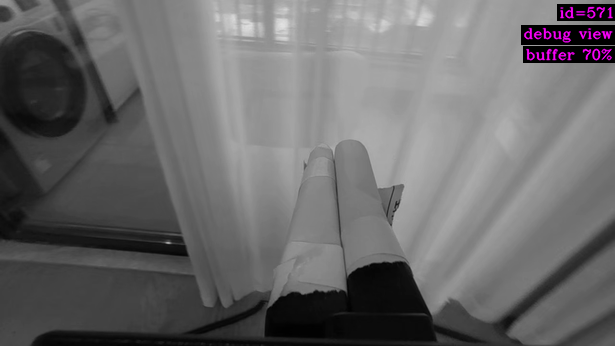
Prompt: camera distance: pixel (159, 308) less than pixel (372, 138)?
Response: No.

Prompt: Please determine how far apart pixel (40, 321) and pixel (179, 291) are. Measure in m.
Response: Roughly 0.51 m.

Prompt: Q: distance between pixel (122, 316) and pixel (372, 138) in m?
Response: Roughly 1.17 m.

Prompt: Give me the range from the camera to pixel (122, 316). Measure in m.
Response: Roughly 1.19 m.

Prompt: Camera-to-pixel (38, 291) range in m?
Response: Roughly 1.23 m.

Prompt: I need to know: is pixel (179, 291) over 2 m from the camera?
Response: No.

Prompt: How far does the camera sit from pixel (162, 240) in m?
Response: Roughly 1.34 m.

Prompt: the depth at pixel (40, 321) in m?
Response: Roughly 1.16 m.

